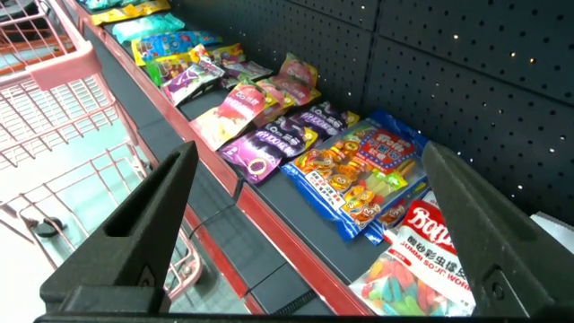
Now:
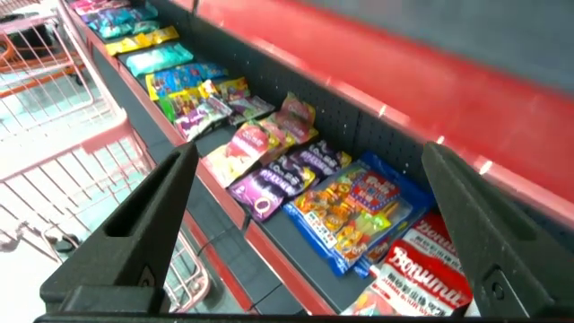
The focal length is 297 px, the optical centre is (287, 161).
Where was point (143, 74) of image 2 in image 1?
[130, 41]
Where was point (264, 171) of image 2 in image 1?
[259, 132]
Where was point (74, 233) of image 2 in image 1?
[57, 217]
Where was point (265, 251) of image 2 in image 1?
[260, 218]
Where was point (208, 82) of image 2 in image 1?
[200, 46]
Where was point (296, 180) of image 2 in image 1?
[296, 141]
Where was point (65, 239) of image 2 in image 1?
[46, 222]
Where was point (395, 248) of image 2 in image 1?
[415, 209]
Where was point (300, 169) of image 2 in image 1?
[300, 129]
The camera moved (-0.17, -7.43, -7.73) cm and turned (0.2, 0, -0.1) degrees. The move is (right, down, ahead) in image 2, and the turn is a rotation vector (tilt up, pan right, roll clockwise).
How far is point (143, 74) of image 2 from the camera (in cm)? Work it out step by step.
Same point in image 1: (130, 41)
Lens distortion: small
Without the rotation = (130, 41) rotated by (-0.2, 0, 0.1) degrees = (130, 42)
Parallax in y = 42 - 74 = -32 px
Pixels from centre = 42 - 161 = -119 px
Depth = (focal length * move down - pixels from centre * move ahead) / parallax = (297 * (-7.43) - (-119) * (-7.73)) / (-32) = (-2206.71 - 919.87) / (-32) = -3126.58 / (-32) = 97.7 cm
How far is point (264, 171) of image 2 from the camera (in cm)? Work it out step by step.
Same point in image 1: (259, 132)
Lens distortion: small
Without the rotation = (259, 132) rotated by (-0.2, 0, 0.1) degrees = (259, 133)
Parallax in y = 133 - 171 = -38 px
Pixels from centre = 133 - 161 = -28 px
Depth = (focal length * move down - pixels from centre * move ahead) / parallax = (297 * (-7.43) - (-28) * (-7.73)) / (-38) = (-2206.71 - 216.44) / (-38) = -2423.15 / (-38) = 63.8 cm
